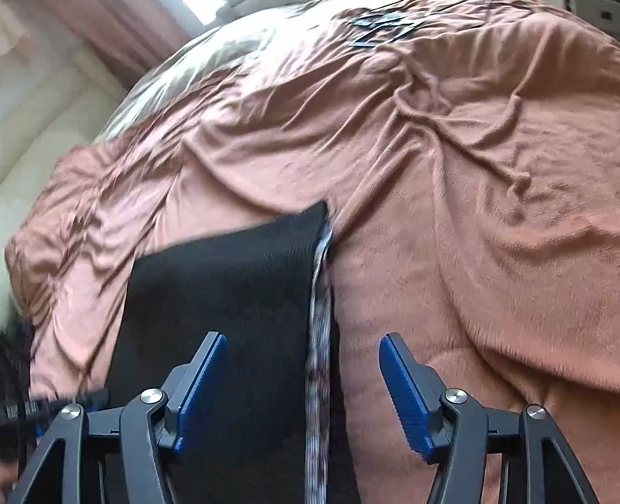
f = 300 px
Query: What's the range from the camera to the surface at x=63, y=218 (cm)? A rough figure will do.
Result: About 67 centimetres from the camera.
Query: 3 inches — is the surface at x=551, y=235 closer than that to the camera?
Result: No.
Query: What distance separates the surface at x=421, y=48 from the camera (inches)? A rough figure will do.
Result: 11 inches, roughly.
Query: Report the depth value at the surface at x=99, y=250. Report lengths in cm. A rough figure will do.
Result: Maybe 49 centimetres.
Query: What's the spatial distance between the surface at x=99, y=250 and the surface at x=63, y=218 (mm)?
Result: 388 millimetres
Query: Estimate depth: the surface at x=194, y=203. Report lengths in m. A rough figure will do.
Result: About 0.37 metres from the camera.
